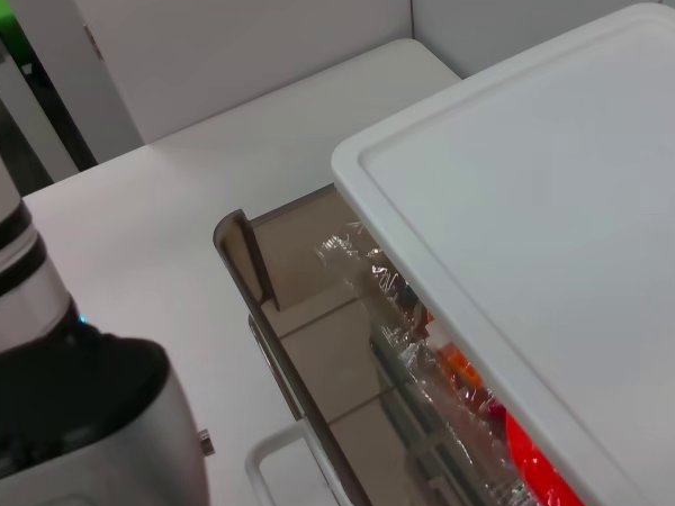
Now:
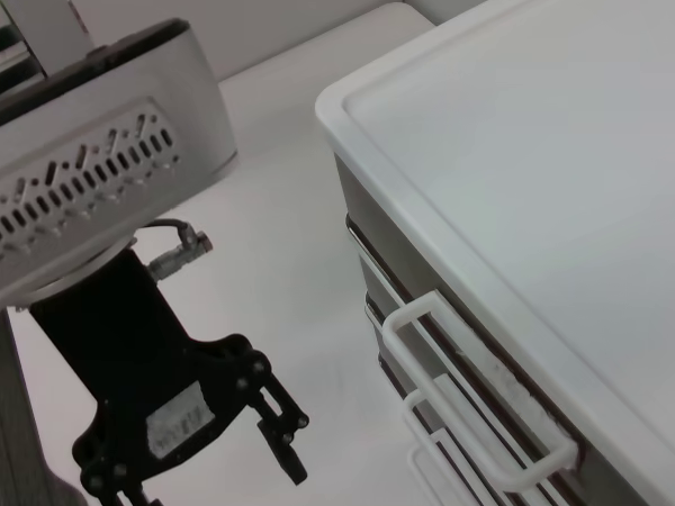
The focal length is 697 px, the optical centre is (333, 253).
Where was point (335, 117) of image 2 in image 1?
[353, 169]
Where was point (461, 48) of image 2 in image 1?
[480, 106]
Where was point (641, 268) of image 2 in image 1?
[657, 342]
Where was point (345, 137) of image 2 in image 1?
[363, 190]
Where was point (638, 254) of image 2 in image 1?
[654, 328]
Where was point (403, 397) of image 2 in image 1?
[402, 441]
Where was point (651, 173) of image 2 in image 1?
[667, 245]
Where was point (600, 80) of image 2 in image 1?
[617, 146]
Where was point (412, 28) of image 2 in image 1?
[422, 67]
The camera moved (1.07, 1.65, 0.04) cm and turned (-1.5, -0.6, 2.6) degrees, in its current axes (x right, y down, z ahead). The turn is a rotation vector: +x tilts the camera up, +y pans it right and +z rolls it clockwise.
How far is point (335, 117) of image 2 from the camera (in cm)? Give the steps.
In image 1: (353, 169)
Lens distortion: small
Without the rotation = (353, 169) rotated by (1.5, 0.6, -2.6) degrees = (356, 149)
Shift in y = 149 - 117 = 32 px
Pixels from centre = 149 - 253 = -104 px
Depth = (focal length × move down - pixels from centre × move ahead) / shift = (697 × 1.65 - (-104) × 0.04) / 32 = (1150.05 - (-4.16)) / 32 = 1154.21 / 32 = 36.1 cm
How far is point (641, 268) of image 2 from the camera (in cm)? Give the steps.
In image 1: (657, 342)
Lens distortion: small
Without the rotation = (657, 342) rotated by (1.5, 0.6, -2.6) degrees = (668, 309)
Shift in y = 309 - 268 = 41 px
Pixels from centre = 309 - 253 = 56 px
Depth = (focal length × move down - pixels from centre × move ahead) / shift = (697 × 1.65 - 56 × 0.04) / 41 = (1150.05 - 2.24) / 41 = 1147.81 / 41 = 28.0 cm
